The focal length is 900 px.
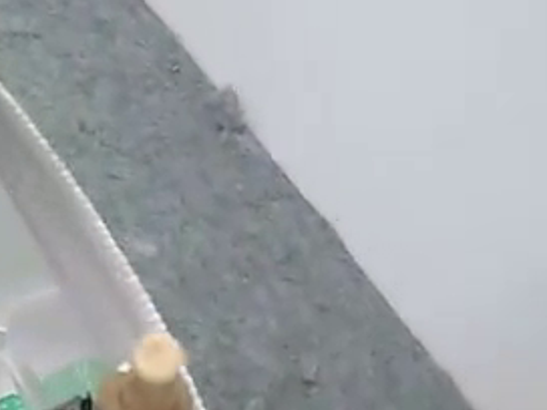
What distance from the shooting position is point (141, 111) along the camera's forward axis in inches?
17.90

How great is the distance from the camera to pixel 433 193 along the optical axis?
1.437ft

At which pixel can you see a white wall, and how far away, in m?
(495, 71), 0.414 m

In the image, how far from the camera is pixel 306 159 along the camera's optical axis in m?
0.478

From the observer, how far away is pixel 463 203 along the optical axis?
43.1 cm

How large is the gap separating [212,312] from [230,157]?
0.104 meters

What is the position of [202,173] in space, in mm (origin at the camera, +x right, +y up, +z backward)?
(-35, 15, -448)

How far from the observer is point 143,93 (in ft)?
1.521

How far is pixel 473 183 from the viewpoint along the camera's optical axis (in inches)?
16.82

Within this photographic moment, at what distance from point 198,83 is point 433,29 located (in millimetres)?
131

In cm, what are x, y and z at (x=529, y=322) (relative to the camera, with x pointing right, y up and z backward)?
(11.5, -5.3, -41.8)

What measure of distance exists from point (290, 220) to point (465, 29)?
12.2 centimetres

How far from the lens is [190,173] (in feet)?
1.454

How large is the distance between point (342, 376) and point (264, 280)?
0.057 m

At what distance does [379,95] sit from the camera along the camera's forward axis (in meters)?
0.450
